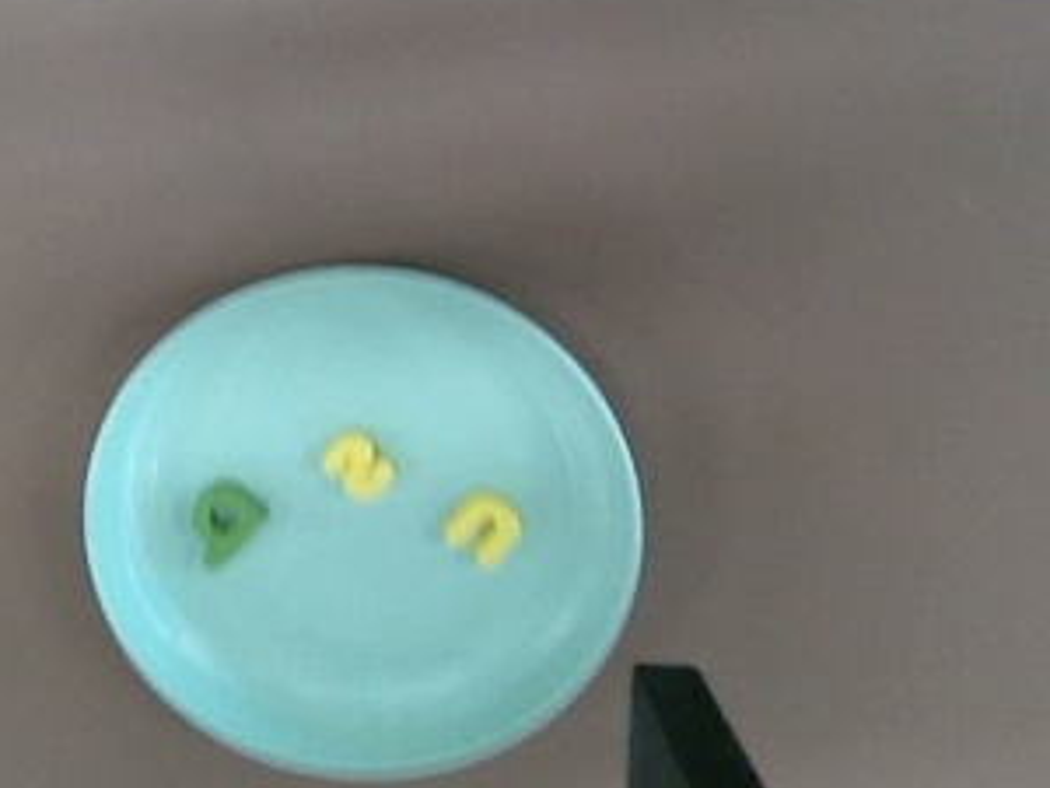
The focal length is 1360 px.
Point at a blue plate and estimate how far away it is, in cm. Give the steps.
Position in the image: (313, 621)
Opposite edges: (85, 523), (638, 523)
Size in pixels = 638 - 85 = 553 px
Real size ~ 19.6 cm
Distance = focal length * real size / size in pixels = 1360 * 19.6 / 553 = 48.2 cm
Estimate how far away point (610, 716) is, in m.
0.52
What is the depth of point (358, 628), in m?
0.51
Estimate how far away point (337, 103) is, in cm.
46.8
